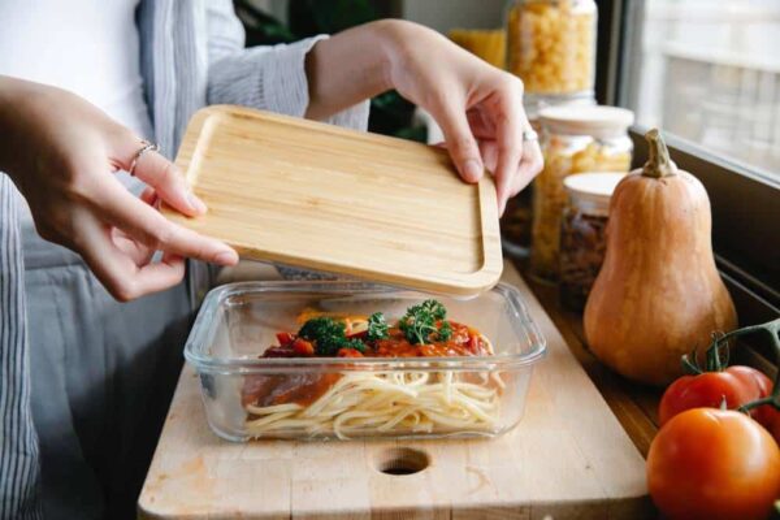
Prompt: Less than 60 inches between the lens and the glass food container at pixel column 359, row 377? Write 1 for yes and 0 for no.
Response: 1

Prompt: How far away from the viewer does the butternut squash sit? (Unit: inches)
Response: 34.3 inches

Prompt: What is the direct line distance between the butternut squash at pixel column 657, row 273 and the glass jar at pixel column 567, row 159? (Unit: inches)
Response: 8.7 inches

